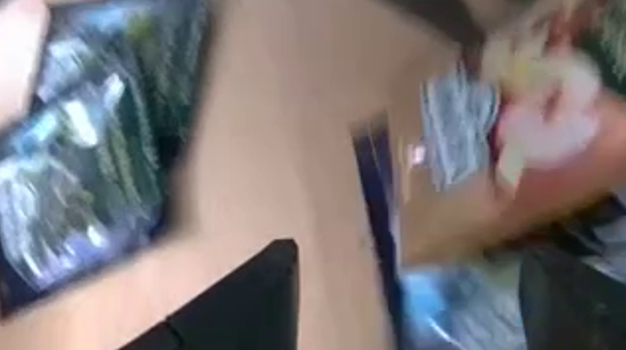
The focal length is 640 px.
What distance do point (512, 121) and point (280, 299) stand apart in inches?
2.67

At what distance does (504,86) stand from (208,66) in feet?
0.322

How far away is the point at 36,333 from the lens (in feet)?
0.660

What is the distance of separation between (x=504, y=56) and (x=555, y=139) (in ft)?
0.080

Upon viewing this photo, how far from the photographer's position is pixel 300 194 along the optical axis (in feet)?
0.546

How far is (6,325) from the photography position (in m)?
0.209

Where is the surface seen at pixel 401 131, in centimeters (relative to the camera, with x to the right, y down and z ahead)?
(2.0, -1.0, 14.6)

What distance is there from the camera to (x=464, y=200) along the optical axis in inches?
5.08

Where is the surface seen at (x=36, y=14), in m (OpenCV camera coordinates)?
(-0.106, -0.062, 0.254)

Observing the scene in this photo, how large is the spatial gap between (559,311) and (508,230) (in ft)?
0.124

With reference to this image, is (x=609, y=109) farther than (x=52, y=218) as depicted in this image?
No

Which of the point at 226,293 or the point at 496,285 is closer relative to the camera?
the point at 226,293

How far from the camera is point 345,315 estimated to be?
0.149 meters

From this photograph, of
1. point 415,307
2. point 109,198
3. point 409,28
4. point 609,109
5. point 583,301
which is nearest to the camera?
point 583,301

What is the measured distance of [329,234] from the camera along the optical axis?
0.518ft

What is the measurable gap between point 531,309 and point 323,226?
7.0 centimetres

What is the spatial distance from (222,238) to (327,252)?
33mm

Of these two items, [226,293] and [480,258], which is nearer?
[226,293]

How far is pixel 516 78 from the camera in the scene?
5.16 inches

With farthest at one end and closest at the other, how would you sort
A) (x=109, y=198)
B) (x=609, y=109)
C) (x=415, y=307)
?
(x=109, y=198) > (x=415, y=307) > (x=609, y=109)

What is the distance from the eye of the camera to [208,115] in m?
0.191

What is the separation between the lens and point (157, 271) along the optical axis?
0.184m

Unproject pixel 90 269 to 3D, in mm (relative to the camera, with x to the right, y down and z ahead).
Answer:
(-66, 28, 195)
